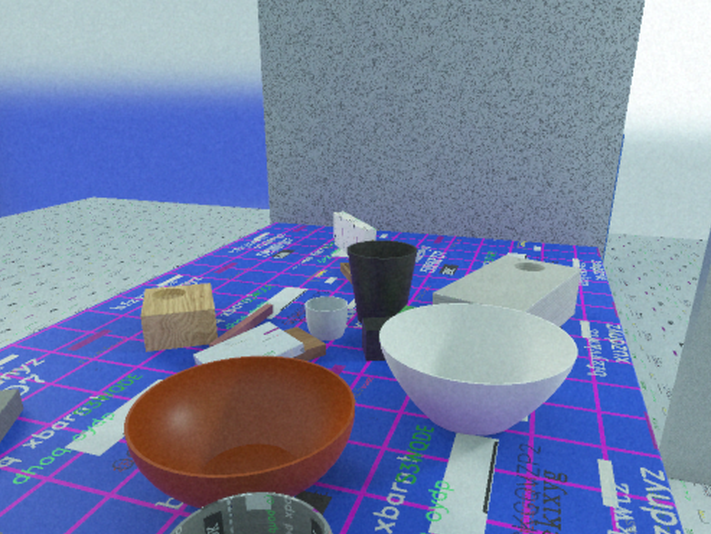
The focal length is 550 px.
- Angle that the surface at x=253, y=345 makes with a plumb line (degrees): 81
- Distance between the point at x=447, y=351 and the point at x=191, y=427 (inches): 9.4
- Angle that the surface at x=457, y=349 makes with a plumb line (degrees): 34
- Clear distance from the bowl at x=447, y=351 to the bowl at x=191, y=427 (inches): 1.7
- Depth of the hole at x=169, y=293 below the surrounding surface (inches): 0.3
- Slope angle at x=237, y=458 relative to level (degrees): 0
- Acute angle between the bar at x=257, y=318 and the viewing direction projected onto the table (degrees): 19
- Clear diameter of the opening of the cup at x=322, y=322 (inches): 1.8
